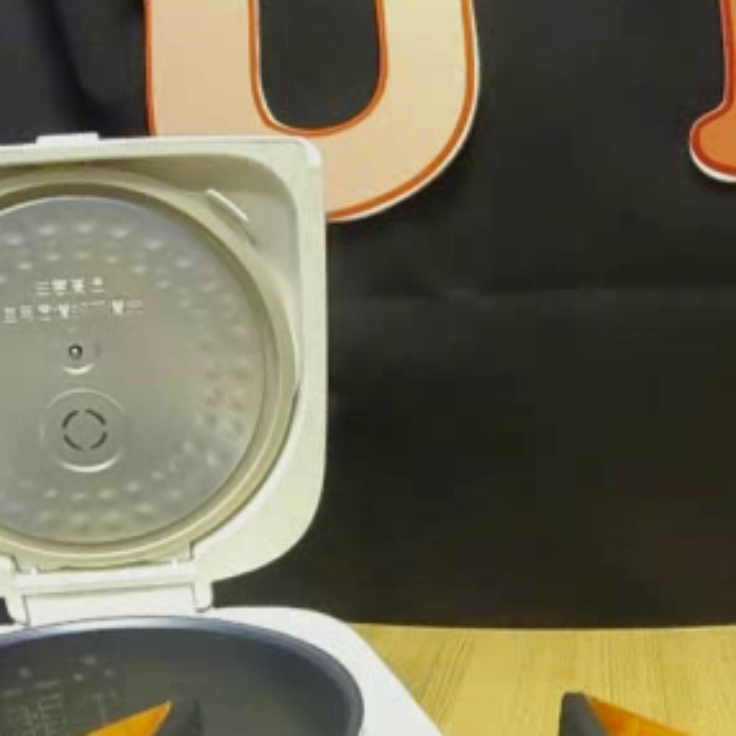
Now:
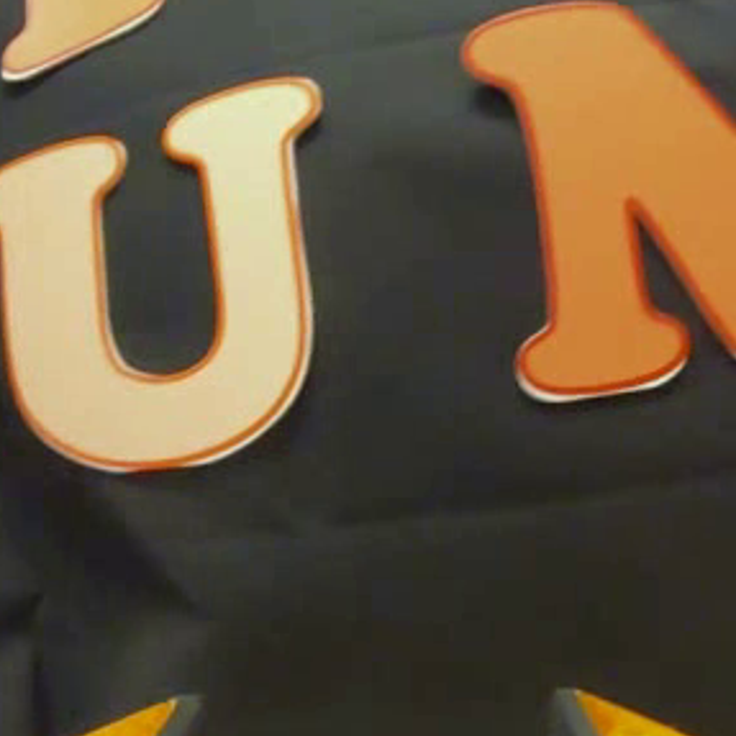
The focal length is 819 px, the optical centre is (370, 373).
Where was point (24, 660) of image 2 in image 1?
hidden
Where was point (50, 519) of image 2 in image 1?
hidden
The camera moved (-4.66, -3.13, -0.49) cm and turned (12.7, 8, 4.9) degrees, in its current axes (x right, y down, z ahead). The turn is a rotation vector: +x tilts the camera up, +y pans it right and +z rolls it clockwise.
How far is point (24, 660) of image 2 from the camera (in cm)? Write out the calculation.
In image 1: hidden, so can't triangulate
Depth ~ 67.9 cm
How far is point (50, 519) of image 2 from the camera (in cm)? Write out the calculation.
In image 1: hidden, so can't triangulate
Depth ~ 69.1 cm
